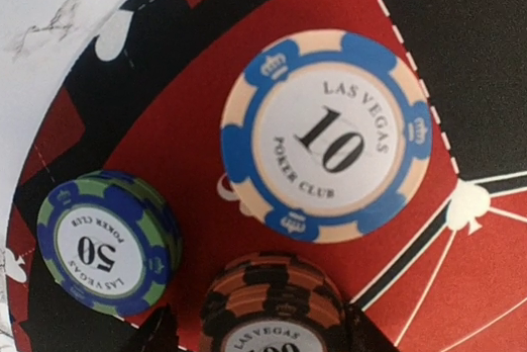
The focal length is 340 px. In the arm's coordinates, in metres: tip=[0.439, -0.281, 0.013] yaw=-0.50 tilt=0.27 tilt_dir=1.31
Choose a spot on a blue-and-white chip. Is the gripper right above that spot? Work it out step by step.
Blue-and-white chip: pixel (326, 123)
Spot straight below the gripper: (256, 323)
Offset right in the picture ≈ 0.015 m
Offset up in the picture ≈ 0.062 m
Picture right, in the arm's axes = (cos(yaw), sin(yaw)) = (cos(-0.50), sin(-0.50)) = (0.878, -0.479)
Picture up, in the arm's axes = (-sin(yaw), cos(yaw)) = (0.479, 0.878)
Move = offset right × picture right + offset up × picture up = 0.015 × (0.878, -0.479) + 0.062 × (0.479, 0.878) = (0.043, 0.047) m
New position = tip + move = (0.439, -0.281) + (0.043, 0.047) = (0.482, -0.234) m
Length of the move = √(0.043² + 0.047²) = 0.064 m
Lined up (within 0.02 m)? 0.064 ≥ 0.02, so no
